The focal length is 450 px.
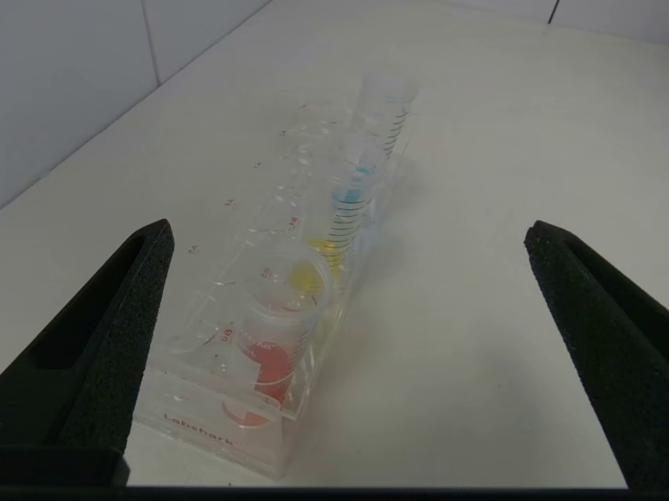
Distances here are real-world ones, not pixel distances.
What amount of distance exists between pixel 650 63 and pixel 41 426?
75.2 centimetres

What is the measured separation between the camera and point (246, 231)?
0.324 m

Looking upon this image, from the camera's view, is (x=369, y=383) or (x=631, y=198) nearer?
(x=369, y=383)

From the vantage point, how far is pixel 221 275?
0.966ft

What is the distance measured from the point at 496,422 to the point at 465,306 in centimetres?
7.7

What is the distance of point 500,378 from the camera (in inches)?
10.52

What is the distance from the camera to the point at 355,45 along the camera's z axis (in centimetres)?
55.6

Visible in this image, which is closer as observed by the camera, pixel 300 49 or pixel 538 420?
pixel 538 420

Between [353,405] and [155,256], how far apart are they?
172mm

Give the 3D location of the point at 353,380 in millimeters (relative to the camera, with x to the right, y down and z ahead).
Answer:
(11, 74, 257)

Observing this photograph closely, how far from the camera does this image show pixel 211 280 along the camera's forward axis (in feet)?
0.955

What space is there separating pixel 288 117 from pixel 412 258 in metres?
0.199

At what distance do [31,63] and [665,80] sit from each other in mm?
681

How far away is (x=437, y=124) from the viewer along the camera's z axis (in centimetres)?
44.7

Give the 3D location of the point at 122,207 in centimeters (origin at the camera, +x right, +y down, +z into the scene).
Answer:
(-15.9, -3.3, 32.8)

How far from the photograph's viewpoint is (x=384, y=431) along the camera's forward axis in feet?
0.784

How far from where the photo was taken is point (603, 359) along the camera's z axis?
0.300ft

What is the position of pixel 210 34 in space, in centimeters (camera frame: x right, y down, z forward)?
(-14.4, -25.2, 51.2)

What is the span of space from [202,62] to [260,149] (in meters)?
0.173

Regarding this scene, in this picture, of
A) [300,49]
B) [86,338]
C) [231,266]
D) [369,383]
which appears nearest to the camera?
[86,338]

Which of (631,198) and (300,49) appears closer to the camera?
(631,198)

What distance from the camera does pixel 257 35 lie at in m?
0.548

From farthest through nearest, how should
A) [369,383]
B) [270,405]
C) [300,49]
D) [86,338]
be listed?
[300,49] > [369,383] > [270,405] > [86,338]
